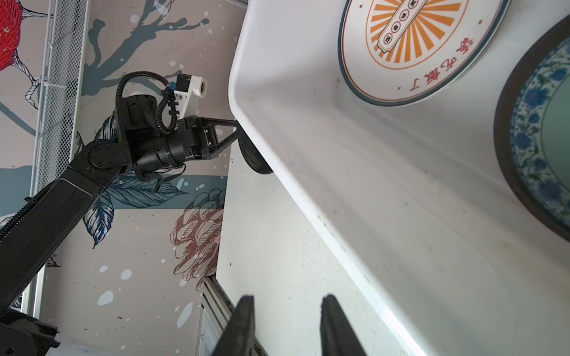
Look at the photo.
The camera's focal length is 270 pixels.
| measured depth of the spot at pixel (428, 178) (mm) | 265 |
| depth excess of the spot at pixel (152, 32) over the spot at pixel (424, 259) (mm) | 431 |
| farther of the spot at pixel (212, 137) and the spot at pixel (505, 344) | spot at pixel (212, 137) |
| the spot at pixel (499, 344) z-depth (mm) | 137 |
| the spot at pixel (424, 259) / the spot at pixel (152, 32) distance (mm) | 688 |
